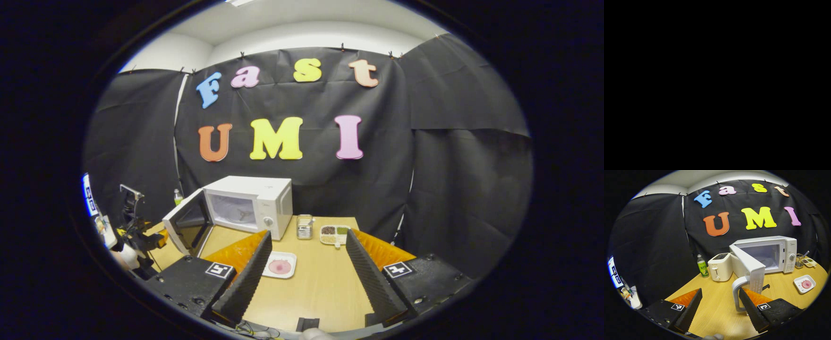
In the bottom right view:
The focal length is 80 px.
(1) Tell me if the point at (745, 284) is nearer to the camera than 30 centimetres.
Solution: Yes.
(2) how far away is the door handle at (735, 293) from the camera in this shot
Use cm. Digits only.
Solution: 14.1
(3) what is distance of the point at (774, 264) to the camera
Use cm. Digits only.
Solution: 38.8
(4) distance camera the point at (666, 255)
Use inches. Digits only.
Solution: 26.2
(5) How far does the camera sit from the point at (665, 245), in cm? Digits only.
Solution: 65.6
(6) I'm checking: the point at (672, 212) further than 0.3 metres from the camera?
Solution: Yes.
